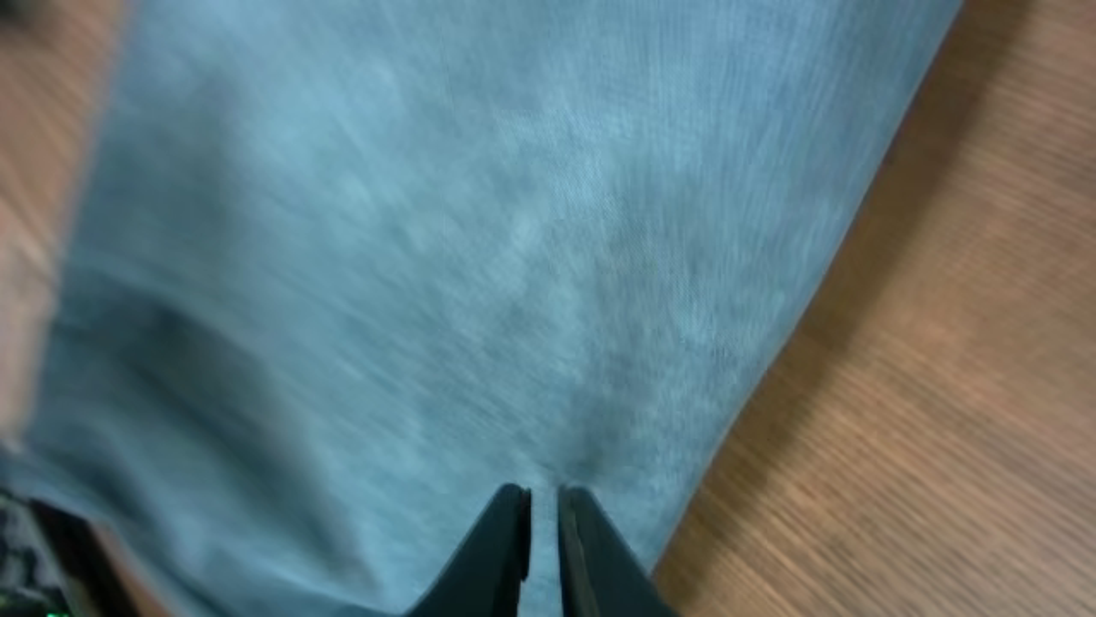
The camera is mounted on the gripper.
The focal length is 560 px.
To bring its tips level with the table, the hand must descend 91 mm.
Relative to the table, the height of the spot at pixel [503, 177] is 18 mm.
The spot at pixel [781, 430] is 0 mm above the table.
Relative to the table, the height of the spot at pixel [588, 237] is 18 mm.
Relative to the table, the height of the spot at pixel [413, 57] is 16 mm.
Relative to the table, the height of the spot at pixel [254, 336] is 27 mm.
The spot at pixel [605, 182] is 17 mm above the table.
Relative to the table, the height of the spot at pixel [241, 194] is 18 mm.
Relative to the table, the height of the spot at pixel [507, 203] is 18 mm.
